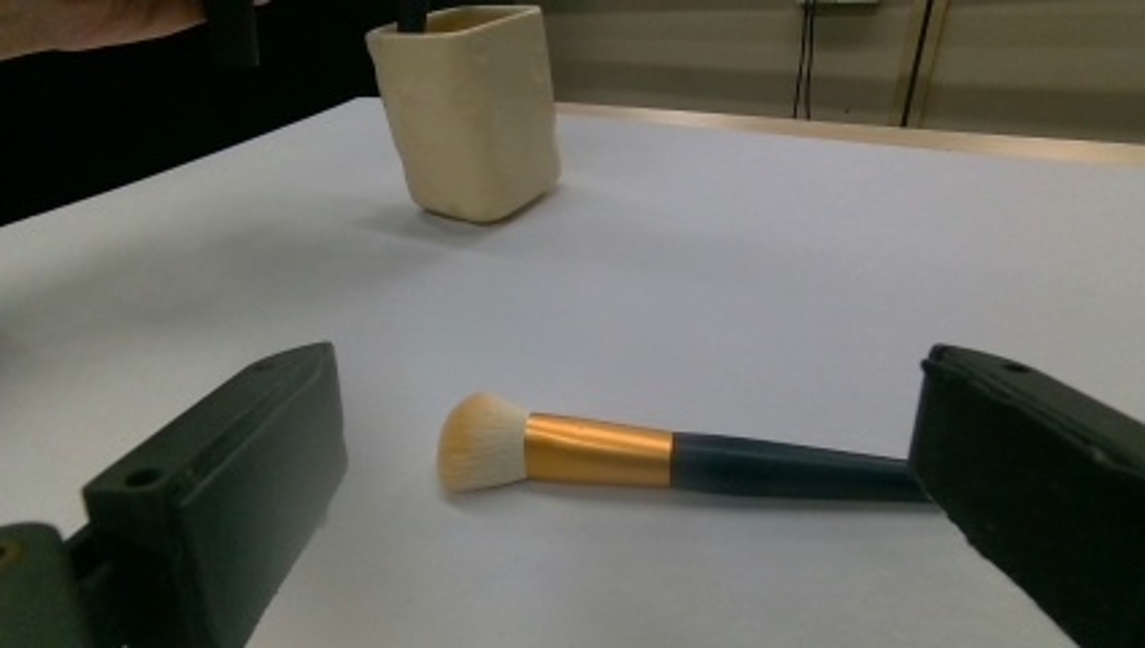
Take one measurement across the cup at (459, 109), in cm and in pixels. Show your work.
Actual size ≈ 9.8 cm
Opposite edges: (386, 119), (552, 97)
Size in pixels = √((552 − 386)² + (119 − 97)²) = 167 px
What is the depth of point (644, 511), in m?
0.179
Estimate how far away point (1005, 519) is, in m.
0.074
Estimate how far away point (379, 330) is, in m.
0.277
